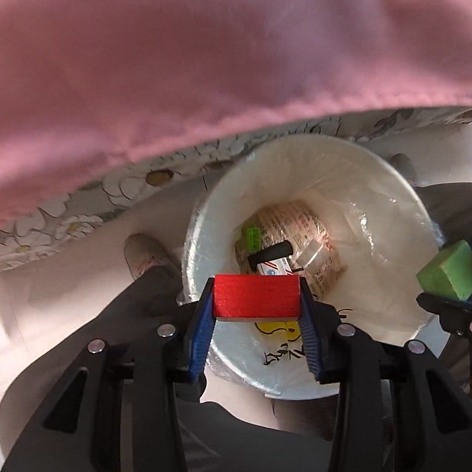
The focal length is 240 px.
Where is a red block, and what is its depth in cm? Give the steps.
Location: (239, 297)
Edge pixels: (213, 298), (299, 298)
Size in the image = 299 - 213 = 86 px
Real size ≈ 3.9 cm
Depth = focal length × real size / size in the image = 240 × 3.9 / 86 = 10.9 cm
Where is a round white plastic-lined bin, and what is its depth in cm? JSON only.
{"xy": [379, 226], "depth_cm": 26.7}
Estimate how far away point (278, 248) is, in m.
0.45
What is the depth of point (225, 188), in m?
0.20
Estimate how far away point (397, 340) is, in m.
0.21
